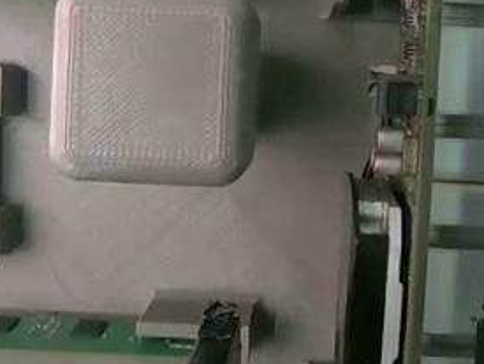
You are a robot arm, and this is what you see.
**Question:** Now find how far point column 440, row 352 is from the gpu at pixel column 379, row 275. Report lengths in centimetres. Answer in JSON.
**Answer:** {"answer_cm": 10.4}

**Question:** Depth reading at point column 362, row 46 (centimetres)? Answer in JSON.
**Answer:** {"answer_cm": 23.4}

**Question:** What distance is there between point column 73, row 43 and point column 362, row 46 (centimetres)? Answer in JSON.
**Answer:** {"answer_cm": 15.2}

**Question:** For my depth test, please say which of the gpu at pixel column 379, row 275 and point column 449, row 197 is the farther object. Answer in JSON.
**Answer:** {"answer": "point column 449, row 197"}

